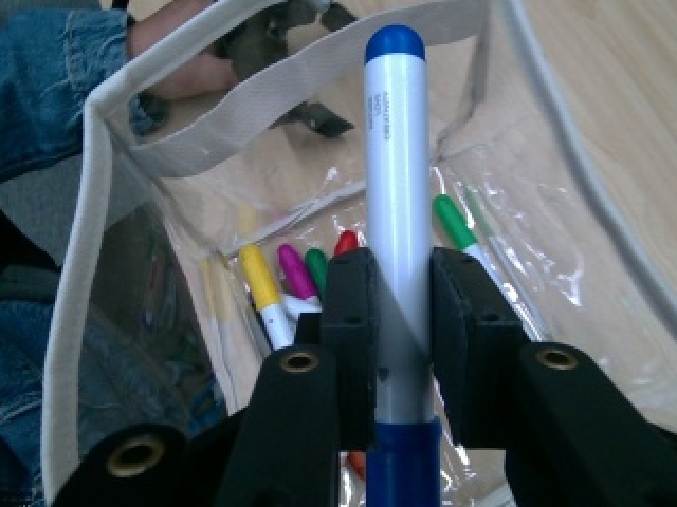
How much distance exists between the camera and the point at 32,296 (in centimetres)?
43.3

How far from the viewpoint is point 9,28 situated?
342mm

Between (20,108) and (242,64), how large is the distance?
0.168 meters

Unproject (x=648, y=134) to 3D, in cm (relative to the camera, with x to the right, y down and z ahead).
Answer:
(25.7, -9.9, 36.7)

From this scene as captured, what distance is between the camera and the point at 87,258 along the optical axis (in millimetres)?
147

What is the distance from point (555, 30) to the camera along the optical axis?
0.404 m

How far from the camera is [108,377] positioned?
356mm

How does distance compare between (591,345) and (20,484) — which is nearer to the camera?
(20,484)

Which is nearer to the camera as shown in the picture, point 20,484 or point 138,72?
point 138,72

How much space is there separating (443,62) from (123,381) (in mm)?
376

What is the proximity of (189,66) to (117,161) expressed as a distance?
0.744 ft

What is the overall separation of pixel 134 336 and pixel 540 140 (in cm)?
37.7

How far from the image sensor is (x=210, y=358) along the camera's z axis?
0.339m

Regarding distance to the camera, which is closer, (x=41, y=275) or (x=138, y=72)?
(x=138, y=72)

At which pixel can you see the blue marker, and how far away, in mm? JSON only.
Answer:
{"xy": [396, 159], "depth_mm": 96}

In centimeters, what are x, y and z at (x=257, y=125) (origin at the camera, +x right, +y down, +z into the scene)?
(-4.0, -6.3, 22.9)

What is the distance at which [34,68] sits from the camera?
336 mm

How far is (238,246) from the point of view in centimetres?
35.8
